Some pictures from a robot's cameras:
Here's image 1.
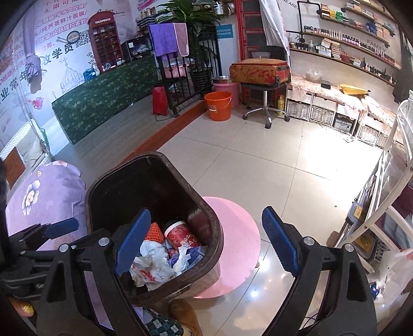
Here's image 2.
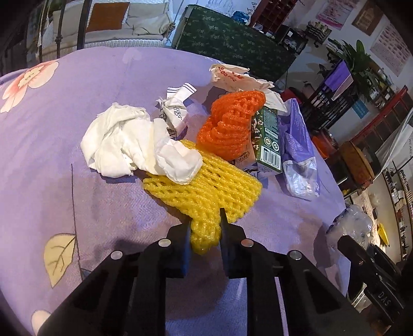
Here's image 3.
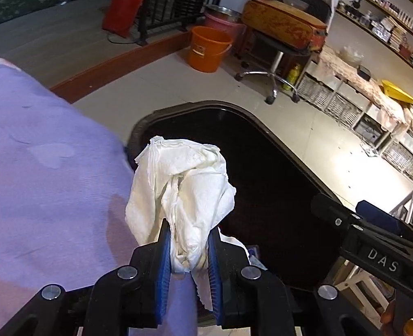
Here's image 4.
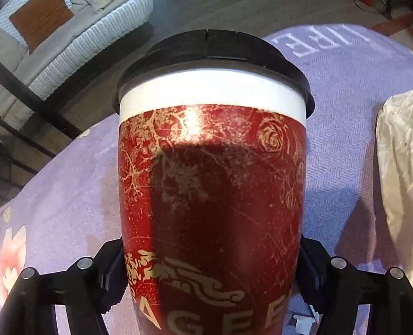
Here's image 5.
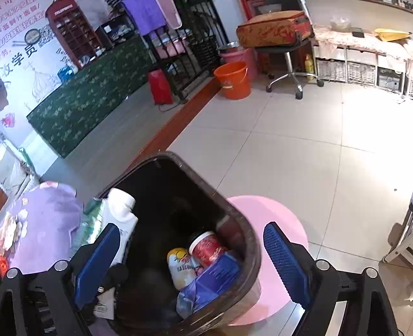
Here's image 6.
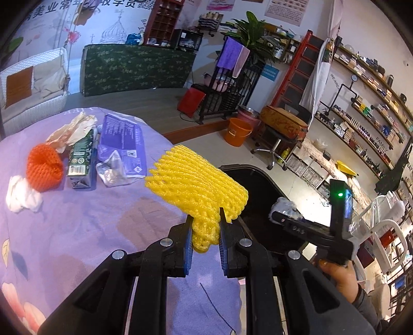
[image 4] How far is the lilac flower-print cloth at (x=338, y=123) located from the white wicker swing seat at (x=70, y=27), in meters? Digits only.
1.22

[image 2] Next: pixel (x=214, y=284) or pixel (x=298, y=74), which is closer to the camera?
pixel (x=214, y=284)

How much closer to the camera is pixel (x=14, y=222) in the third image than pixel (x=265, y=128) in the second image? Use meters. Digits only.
0.04

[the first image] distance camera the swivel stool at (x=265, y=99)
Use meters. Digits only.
1.44

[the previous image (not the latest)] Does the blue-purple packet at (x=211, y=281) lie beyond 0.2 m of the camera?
Yep

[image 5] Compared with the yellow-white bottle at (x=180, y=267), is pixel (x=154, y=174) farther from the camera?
Nope

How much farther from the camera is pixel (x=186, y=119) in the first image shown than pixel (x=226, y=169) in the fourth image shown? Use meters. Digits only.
1.56

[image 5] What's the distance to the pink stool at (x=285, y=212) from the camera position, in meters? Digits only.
0.49

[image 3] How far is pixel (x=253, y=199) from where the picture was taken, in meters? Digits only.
0.42

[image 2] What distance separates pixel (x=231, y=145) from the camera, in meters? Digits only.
0.14

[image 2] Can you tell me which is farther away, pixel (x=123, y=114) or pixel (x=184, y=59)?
pixel (x=184, y=59)

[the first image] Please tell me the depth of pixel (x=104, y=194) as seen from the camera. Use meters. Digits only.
0.31

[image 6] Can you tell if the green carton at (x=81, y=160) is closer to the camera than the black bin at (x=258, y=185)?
Yep

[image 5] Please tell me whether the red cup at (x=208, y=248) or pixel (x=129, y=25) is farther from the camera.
pixel (x=129, y=25)

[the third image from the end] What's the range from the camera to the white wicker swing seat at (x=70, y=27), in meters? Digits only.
0.78

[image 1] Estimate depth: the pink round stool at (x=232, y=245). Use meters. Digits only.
0.44

